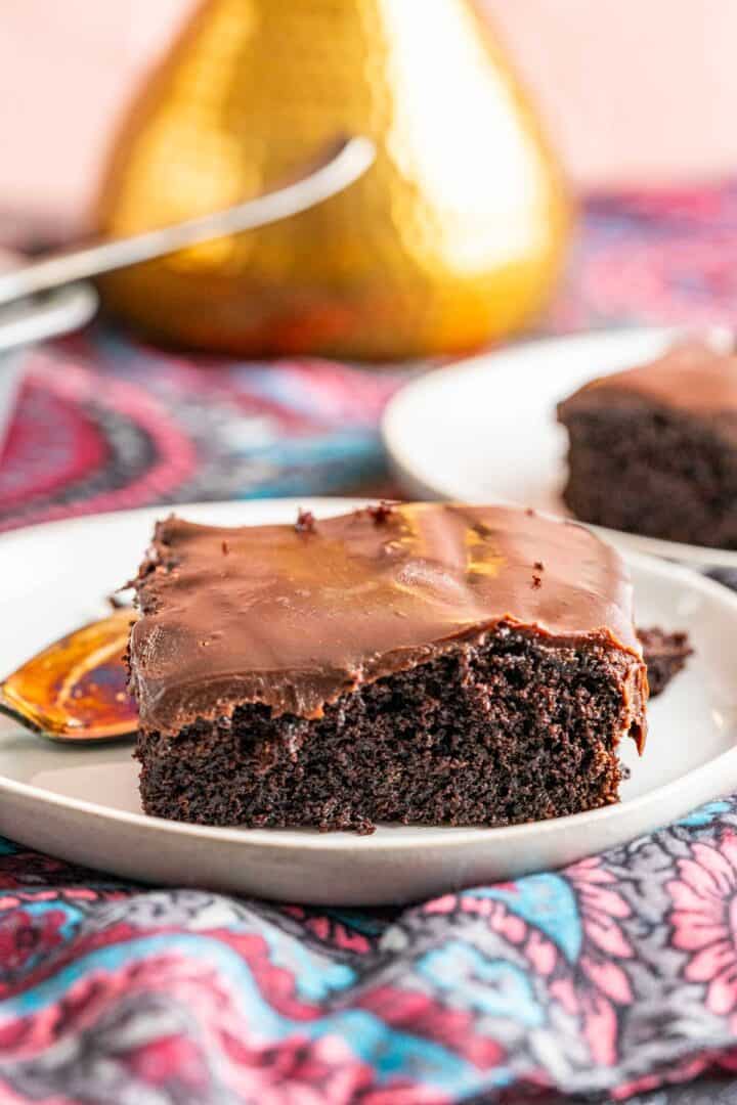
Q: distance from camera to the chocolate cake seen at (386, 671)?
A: approx. 33.2cm
